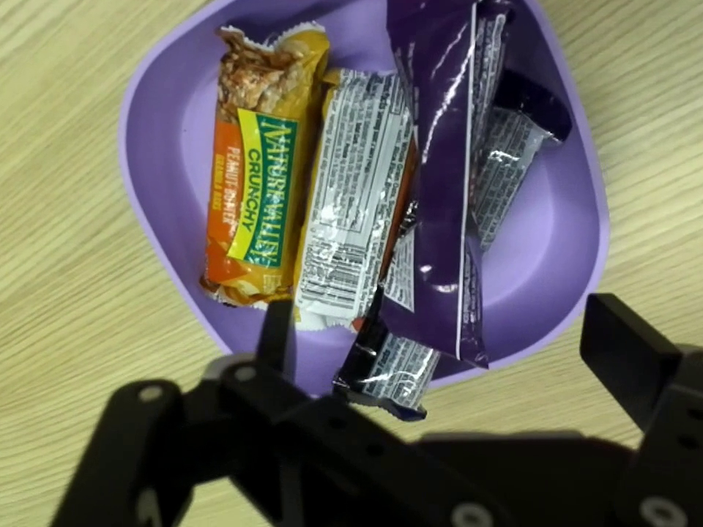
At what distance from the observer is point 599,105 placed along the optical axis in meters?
0.219

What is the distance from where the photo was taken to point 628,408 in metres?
0.139

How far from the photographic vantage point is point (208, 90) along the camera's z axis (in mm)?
233

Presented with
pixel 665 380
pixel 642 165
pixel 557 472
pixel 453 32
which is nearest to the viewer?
pixel 557 472

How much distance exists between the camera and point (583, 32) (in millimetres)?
210

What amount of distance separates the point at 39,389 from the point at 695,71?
1.256 ft

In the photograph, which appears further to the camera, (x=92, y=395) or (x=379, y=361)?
(x=92, y=395)

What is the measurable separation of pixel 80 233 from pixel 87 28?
103mm

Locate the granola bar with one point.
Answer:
(261, 190)

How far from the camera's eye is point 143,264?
0.283 meters

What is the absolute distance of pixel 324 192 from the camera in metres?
0.217

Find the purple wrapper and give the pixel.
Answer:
(440, 169)

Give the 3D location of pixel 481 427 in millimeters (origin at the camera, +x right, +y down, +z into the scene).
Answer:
(70, 89, 293)

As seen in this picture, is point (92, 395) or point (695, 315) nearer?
point (695, 315)

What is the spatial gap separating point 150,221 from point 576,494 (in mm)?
200

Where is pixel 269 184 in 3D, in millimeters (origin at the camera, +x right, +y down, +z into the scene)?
(-34, -32, 218)

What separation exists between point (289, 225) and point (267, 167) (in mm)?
26

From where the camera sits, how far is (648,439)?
9.0cm

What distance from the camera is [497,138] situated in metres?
0.209
